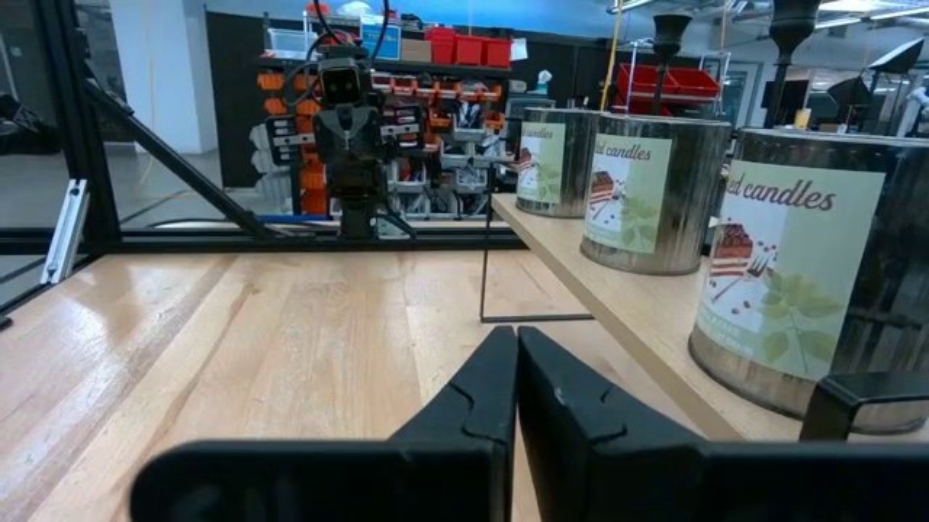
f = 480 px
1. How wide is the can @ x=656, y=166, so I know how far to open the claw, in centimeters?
7.0
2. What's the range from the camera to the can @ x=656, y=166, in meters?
0.261
